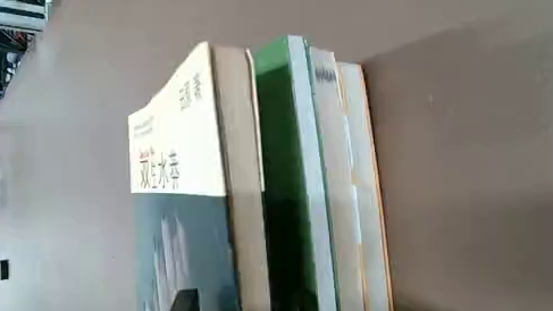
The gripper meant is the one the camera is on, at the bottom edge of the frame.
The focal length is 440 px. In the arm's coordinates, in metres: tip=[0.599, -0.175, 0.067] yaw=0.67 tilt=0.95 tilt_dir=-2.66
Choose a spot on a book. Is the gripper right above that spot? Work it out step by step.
Book: pixel (197, 186)
Where the gripper would land: (238, 307)
Error right in the picture ≈ -0.012 m
Error up in the picture ≈ 0.043 m
Picture right, in the arm's axes = (cos(yaw), sin(yaw)) = (cos(0.67), sin(0.67)) = (0.784, 0.621)
Picture up, in the arm's axes = (-sin(yaw), cos(yaw)) = (-0.621, 0.784)
Move = error right × picture right + error up × picture up = -0.012 × (0.784, 0.621) + 0.043 × (-0.621, 0.784) = (-0.036, 0.026) m
New position = tip + move = (0.599, -0.175) + (-0.036, 0.026) = (0.563, -0.149) m
Length of the move = √((-0.036)² + 0.026²) = 0.044 m
Lined up (within 0.02 m)? 0.044 ≥ 0.02, so no
